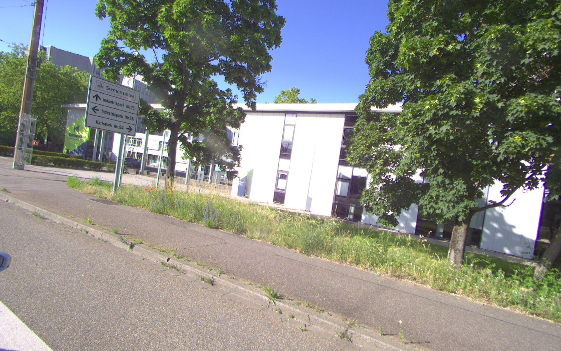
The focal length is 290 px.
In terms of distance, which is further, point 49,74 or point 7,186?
point 49,74

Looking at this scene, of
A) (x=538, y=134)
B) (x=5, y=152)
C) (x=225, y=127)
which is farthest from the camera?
(x=5, y=152)

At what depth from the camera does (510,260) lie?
48.7ft

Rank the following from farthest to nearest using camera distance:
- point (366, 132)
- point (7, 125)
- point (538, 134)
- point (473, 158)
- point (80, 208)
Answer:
point (7, 125), point (366, 132), point (80, 208), point (473, 158), point (538, 134)

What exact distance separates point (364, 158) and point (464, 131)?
9.48 ft

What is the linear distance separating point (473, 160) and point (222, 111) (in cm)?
992

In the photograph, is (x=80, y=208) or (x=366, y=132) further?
(x=366, y=132)

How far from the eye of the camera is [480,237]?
17.3 meters

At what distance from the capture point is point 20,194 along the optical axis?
889 cm

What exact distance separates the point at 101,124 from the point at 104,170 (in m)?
25.1

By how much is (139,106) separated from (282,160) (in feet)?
46.5

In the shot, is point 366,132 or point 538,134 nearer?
point 538,134

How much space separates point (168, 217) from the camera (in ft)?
28.0

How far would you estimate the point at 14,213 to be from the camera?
22.6ft

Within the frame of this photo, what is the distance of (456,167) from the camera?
19.8ft

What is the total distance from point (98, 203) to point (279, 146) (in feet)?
54.0

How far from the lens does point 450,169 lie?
6.11m

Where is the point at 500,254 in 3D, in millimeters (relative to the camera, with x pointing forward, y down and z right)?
(16055, 3808, 12162)

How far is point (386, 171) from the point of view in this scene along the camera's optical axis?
28.2ft

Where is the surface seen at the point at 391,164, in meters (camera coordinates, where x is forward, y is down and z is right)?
(10.49, -0.65, 3.98)

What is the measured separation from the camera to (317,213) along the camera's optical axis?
22.7 meters

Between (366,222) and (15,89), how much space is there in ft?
171

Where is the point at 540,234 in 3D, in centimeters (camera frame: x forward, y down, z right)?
(1819, 311, 1636)
